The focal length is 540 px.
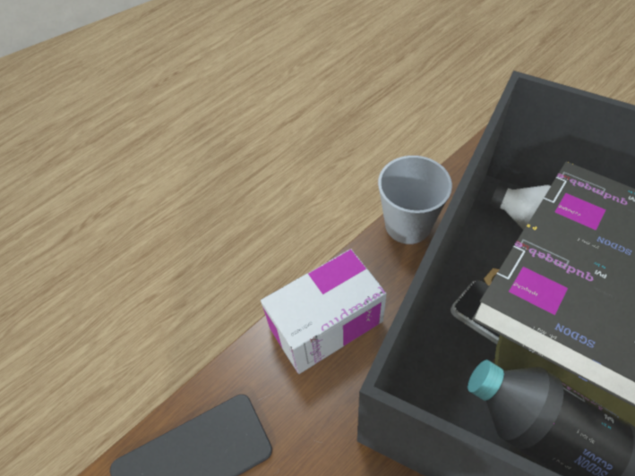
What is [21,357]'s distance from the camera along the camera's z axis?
1582 mm

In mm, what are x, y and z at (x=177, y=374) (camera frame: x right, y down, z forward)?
(-392, 384, 1528)

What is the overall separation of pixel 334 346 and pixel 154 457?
0.708ft

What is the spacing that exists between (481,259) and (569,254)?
190mm

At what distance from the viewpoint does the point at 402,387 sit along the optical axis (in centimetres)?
58.0

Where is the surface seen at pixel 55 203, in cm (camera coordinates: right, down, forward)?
(-90.0, -11.8, 188.6)

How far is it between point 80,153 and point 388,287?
1698mm

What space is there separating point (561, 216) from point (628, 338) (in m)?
0.135

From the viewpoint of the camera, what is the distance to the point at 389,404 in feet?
1.332

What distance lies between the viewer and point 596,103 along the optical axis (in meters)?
0.572

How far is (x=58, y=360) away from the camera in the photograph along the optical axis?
5.154 feet

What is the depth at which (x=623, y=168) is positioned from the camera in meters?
0.618

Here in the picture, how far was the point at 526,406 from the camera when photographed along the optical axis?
0.419 meters

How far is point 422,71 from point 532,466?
198.1cm

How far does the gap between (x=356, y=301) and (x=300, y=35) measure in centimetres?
198.6

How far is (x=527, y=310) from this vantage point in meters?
0.430

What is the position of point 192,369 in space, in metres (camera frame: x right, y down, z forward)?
(-0.354, 0.371, 1.535)

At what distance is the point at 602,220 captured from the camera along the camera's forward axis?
504mm
